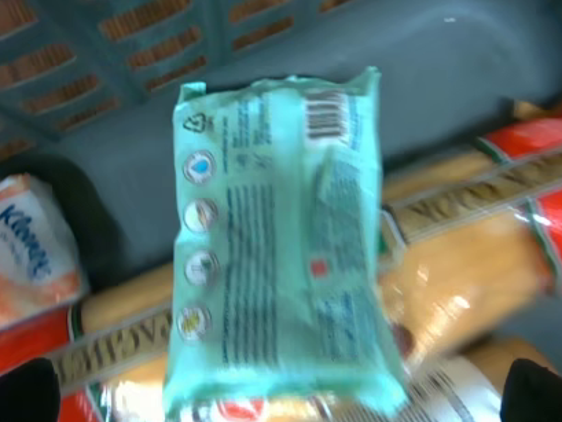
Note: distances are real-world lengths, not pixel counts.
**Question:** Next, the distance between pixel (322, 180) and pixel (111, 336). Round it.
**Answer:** Just about 10 centimetres.

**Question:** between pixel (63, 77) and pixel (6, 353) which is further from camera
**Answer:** Pixel (6, 353) is farther.

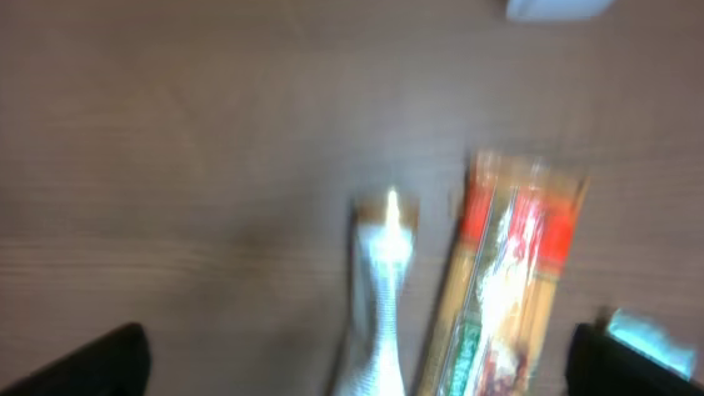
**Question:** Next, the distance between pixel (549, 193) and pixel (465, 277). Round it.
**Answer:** Just about 11 centimetres.

